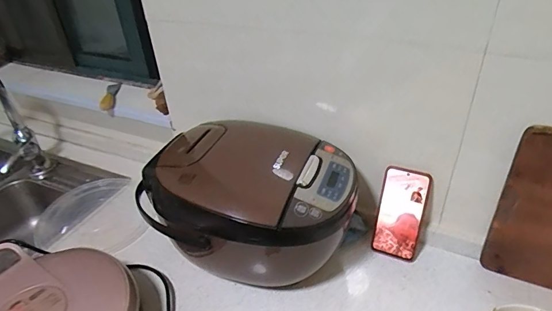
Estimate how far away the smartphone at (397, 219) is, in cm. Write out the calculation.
Edges: (410, 169), (390, 256)
True size across the line of sight ≈ 16.0 cm
Apparent size = sqrt((410 - 390)^2 + (256 - 169)^2) = 89 px
Focal length ≈ 390 px
Depth = focal length * true size / apparent size = 390 * 16.0 / 89 = 70.1 cm
